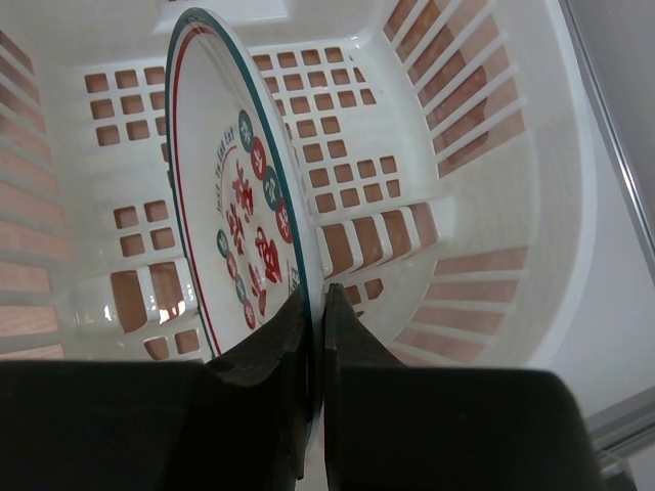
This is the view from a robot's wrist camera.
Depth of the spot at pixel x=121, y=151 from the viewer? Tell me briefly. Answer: It's about 30.3 cm away.
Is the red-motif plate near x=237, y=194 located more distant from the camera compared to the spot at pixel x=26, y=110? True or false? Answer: False.
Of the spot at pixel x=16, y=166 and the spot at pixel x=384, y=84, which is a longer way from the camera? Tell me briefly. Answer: The more distant is the spot at pixel x=384, y=84.
